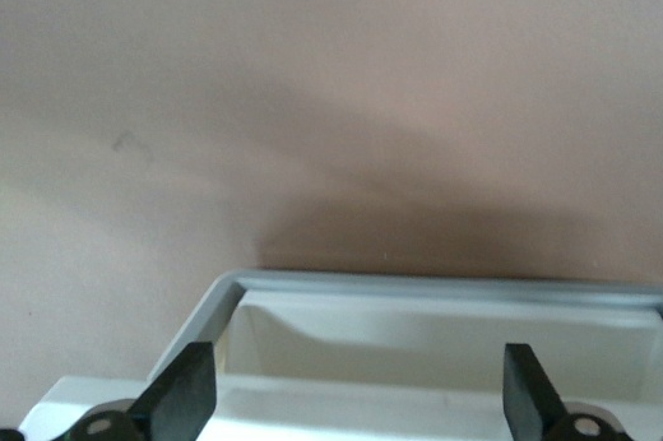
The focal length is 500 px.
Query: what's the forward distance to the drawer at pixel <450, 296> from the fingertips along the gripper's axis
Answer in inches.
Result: 5.2 inches.
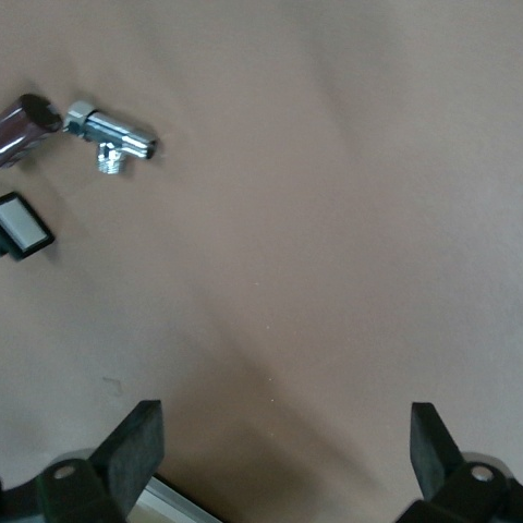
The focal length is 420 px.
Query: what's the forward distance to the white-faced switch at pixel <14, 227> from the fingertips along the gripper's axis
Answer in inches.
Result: 7.0 inches.
